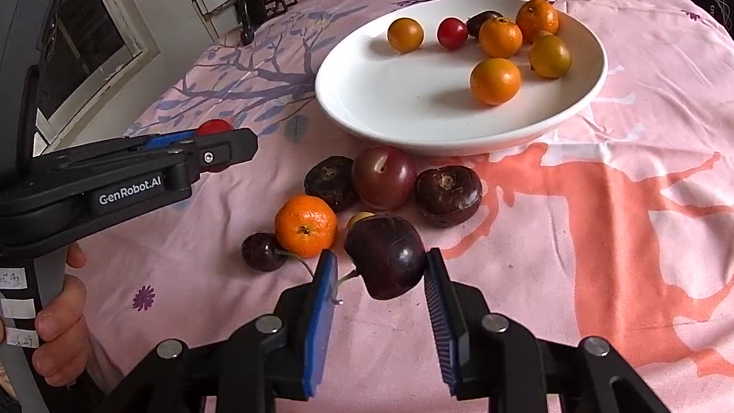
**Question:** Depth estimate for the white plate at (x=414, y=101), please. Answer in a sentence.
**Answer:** The white plate at (x=414, y=101) lies at roughly 28.7 cm from the camera.

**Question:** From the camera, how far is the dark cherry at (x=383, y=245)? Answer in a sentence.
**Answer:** The estimated depth of the dark cherry at (x=383, y=245) from the camera is 11.7 cm.

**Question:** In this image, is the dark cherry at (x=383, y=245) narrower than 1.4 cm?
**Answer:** No.

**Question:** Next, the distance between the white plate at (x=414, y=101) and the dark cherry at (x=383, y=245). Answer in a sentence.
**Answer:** The white plate at (x=414, y=101) and the dark cherry at (x=383, y=245) are 19.1 cm apart.

